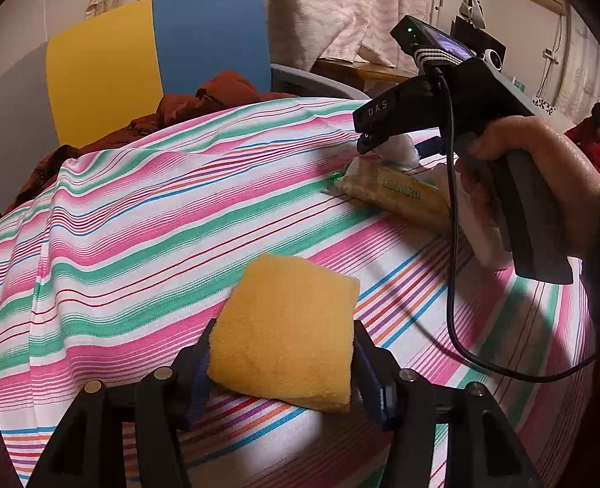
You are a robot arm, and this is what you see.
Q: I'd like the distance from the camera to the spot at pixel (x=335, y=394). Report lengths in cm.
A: 8.4 cm.
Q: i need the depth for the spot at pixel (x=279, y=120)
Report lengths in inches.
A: 11.5 in.
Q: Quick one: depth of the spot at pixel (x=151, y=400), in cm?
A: 5.6 cm.
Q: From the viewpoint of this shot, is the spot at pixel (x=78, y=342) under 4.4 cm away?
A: No.
